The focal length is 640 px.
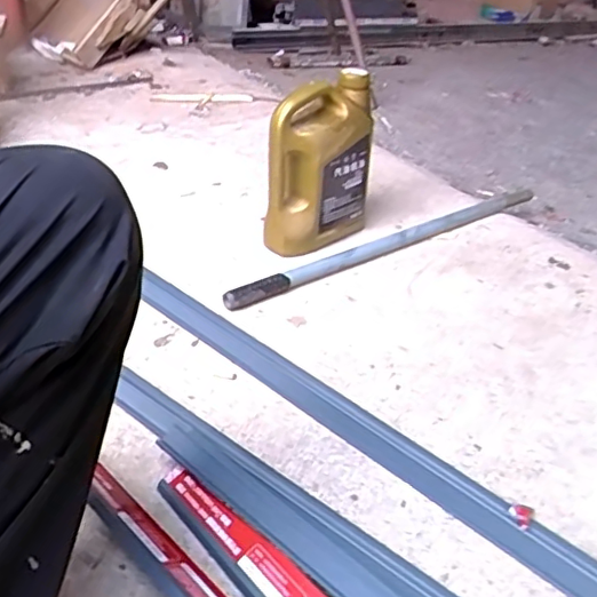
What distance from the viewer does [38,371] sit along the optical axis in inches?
13.70

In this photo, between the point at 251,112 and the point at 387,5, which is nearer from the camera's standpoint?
the point at 251,112

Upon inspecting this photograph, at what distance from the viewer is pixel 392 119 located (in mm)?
1752

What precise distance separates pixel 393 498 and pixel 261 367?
0.813ft

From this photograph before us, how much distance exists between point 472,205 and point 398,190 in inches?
5.94

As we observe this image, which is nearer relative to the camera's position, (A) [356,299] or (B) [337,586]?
(B) [337,586]

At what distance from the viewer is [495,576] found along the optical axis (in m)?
0.608

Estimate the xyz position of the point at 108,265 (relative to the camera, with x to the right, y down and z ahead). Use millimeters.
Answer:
(-111, -19, 375)

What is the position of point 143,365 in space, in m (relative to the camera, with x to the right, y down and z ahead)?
(-0.200, 0.086, 0.832)

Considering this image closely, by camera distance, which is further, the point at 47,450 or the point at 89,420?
the point at 89,420

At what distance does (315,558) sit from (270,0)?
230.3cm

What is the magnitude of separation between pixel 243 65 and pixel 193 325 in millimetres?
1318

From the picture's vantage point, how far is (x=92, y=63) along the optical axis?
5.804 ft

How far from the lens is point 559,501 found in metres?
0.678

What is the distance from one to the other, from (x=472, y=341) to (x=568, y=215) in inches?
23.33

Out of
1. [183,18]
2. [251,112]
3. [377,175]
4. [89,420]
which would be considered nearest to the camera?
[89,420]

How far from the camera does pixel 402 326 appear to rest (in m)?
0.924

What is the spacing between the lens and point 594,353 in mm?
872

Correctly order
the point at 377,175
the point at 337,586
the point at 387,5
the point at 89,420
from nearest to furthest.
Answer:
1. the point at 89,420
2. the point at 337,586
3. the point at 377,175
4. the point at 387,5

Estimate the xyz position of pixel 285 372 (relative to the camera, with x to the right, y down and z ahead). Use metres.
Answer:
(-0.017, 0.094, 0.823)

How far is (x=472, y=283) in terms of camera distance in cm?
101.4

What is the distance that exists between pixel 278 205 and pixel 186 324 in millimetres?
262

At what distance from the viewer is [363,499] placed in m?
0.677
